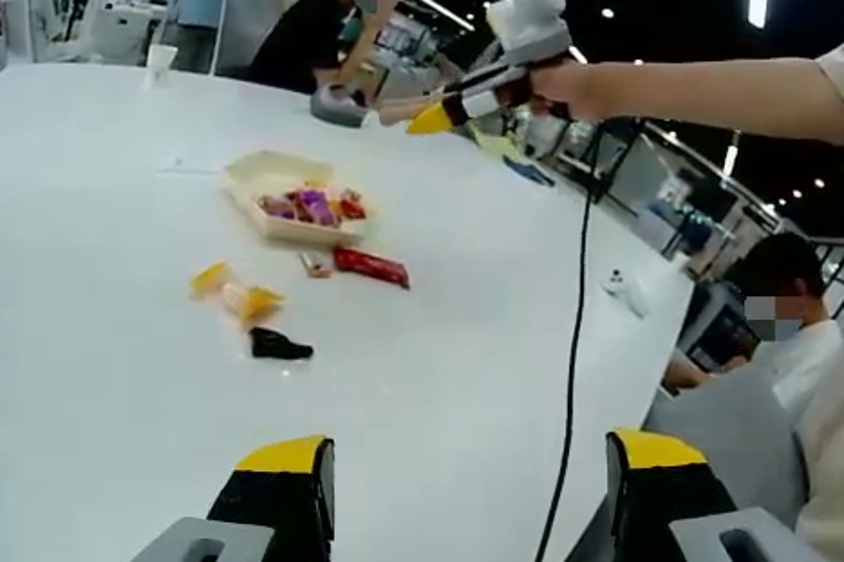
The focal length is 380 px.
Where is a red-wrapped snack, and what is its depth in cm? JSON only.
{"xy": [349, 259], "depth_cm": 40.7}
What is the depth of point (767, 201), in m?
4.239
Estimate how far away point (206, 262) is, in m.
0.300
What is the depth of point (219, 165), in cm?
44.9
